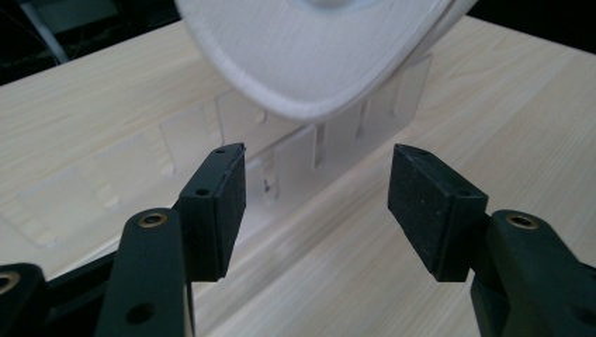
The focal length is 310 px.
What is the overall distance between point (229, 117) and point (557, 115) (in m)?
0.285

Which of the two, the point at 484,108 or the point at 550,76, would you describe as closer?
the point at 484,108

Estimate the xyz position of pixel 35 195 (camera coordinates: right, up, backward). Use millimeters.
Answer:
(-136, -14, -157)

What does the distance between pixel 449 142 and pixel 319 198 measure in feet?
0.401

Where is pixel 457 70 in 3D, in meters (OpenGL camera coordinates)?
(0.168, 0.104, -0.320)

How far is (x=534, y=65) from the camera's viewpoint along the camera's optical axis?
321 millimetres

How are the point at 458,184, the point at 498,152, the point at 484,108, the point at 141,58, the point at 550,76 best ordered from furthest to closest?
the point at 141,58 → the point at 550,76 → the point at 484,108 → the point at 498,152 → the point at 458,184

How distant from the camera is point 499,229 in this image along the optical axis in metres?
0.068

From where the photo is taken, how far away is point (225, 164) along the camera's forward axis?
93mm

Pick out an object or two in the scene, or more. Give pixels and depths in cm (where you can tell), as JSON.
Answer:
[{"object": "bag", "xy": [309, 48]}, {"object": "rack", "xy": [309, 149], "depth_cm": 18.5}]

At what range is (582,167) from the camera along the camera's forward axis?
0.230 metres

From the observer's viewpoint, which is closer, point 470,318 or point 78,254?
point 470,318

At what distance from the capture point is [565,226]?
0.200 metres

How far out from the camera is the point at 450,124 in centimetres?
26.8

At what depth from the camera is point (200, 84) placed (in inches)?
12.84

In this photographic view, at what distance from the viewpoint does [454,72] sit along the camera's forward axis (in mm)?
318

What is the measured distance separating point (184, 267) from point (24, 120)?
35.3 centimetres

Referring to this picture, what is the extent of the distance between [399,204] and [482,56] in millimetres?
319
